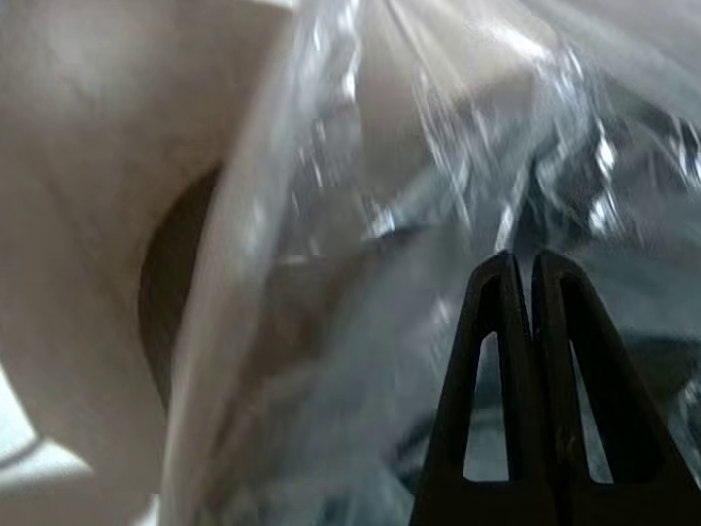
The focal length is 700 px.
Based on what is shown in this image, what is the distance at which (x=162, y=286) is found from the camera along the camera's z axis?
1.361ft

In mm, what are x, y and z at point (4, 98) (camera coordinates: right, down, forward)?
(-168, -80, 376)

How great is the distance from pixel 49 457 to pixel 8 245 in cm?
11.9

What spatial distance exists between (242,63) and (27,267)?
6.26 inches

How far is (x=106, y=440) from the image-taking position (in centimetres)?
42.1

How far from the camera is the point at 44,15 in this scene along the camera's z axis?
376 millimetres

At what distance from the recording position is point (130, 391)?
0.423 meters

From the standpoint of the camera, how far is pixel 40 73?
380 millimetres

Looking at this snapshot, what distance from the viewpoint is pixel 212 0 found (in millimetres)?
402

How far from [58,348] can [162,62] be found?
16.5 centimetres

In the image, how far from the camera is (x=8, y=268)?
0.389 m

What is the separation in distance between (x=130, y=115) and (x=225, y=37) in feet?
0.221

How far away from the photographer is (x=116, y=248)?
40.7 cm

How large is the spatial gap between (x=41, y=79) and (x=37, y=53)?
0.012 meters

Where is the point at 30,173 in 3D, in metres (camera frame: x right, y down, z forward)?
(-0.161, -0.045, 0.386)

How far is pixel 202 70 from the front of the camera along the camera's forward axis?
40.7 cm

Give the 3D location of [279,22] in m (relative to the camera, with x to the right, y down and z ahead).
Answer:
(-0.040, -0.138, 0.417)
